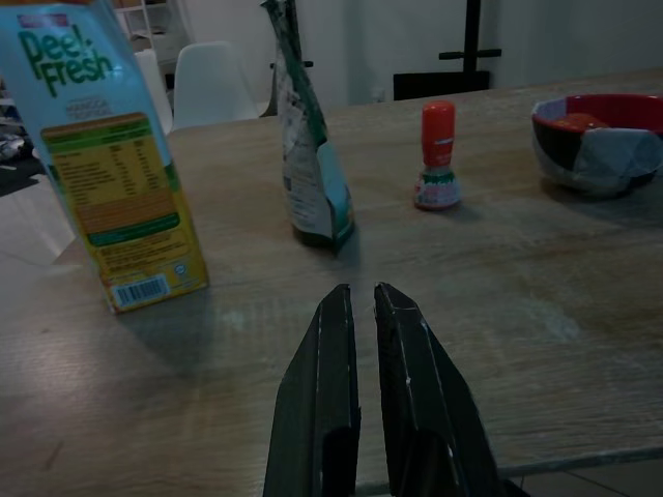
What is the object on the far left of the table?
It is a Peel Fresh juice carton.
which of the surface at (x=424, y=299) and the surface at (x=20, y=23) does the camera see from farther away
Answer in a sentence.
The surface at (x=424, y=299) is further away.
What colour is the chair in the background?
The chair in the background is white.
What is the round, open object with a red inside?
It is a bowl.
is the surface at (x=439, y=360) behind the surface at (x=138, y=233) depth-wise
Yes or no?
No
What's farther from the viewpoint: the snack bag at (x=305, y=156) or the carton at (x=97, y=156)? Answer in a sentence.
The snack bag is further away.
